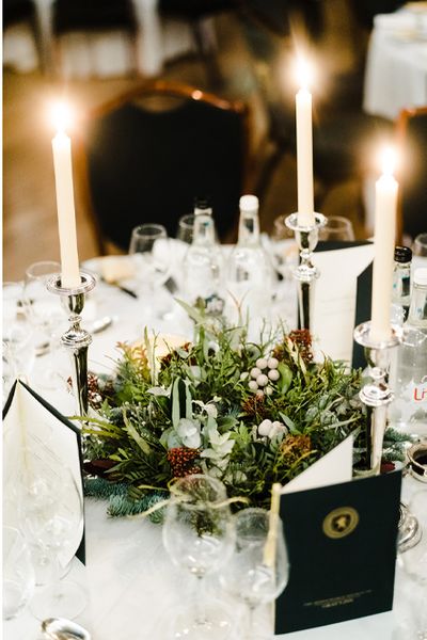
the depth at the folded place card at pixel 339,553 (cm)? Looks like 158.4 cm.
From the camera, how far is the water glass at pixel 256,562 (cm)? Close to 153.5 cm.
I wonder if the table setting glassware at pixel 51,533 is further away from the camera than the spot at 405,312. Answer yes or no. no
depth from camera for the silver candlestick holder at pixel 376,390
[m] Around 1.605 m.
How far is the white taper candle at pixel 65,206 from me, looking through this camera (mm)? I'd say 1730 mm.
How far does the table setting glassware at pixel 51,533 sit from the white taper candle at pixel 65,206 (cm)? About 41.3 cm.
